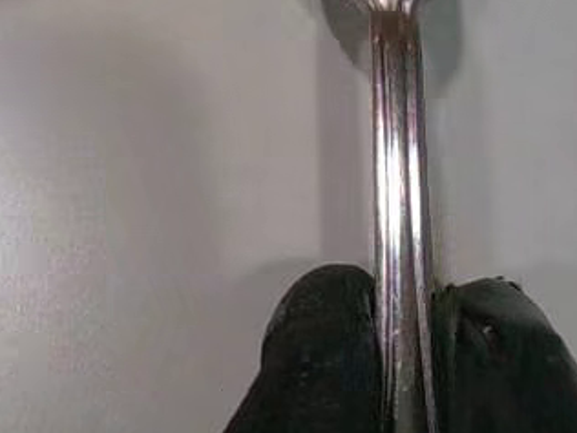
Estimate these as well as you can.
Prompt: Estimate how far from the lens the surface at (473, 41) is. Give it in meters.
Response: 0.121 m

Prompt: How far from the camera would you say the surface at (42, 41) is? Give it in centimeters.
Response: 11.7 cm

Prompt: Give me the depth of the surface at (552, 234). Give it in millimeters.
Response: 111 mm

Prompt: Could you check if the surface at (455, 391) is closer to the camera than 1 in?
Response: no

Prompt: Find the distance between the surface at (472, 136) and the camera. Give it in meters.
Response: 0.116 m

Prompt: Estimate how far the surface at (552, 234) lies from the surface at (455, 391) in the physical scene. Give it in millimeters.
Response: 45 mm

